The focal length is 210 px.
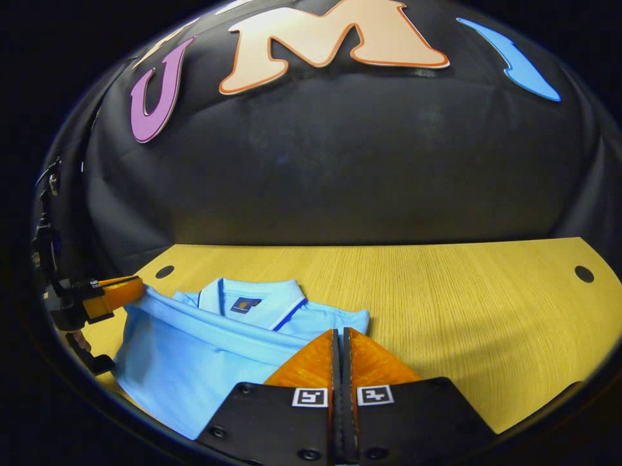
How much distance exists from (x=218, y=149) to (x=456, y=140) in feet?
1.313

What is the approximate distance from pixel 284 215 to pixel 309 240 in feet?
0.238

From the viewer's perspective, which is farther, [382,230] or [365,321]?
[382,230]

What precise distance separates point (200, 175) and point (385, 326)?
0.431 m

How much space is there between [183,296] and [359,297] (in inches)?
11.84

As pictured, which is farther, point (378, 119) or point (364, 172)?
point (364, 172)

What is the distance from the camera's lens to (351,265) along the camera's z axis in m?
0.325

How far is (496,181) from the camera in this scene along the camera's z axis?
232 mm

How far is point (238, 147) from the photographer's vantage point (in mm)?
318

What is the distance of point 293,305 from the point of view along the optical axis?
26.0 cm

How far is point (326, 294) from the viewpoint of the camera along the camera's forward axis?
27.2cm

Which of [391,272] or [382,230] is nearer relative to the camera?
[391,272]

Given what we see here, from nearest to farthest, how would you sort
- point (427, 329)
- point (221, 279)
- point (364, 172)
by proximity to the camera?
1. point (427, 329)
2. point (364, 172)
3. point (221, 279)

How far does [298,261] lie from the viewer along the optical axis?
1.202 ft

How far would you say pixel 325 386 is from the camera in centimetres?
6.7

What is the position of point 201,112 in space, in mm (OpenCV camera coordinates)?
(-218, -254, 286)

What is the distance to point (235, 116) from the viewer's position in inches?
11.19

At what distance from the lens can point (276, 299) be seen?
0.273 meters

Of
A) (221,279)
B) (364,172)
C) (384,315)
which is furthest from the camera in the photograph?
(221,279)

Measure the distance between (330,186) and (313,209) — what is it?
2.23 inches

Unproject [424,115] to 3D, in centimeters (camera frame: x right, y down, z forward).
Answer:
(15.5, -19.8, 22.1)

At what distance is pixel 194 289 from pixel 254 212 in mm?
205

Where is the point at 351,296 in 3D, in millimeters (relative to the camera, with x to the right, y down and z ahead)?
(52, 96, 258)
